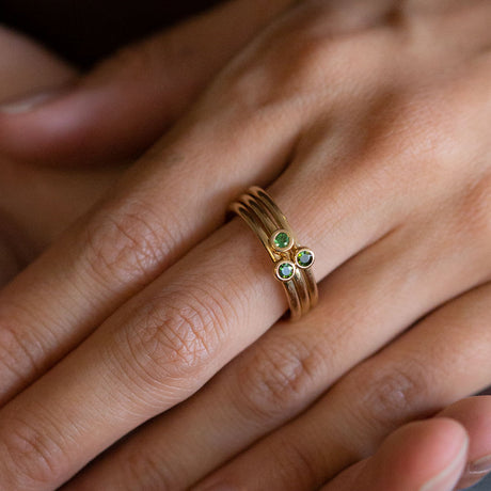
**Question:** What size is the gold ring near 281,249 along its longest edge? Tell me briefly.
**Answer:** Somewhere around 2.0 centimeters.

**Question:** How far away does the gold ring near 281,249 sit from the point where this was shot? Tell me briefly.
**Answer:** Maybe 13.2 centimeters.

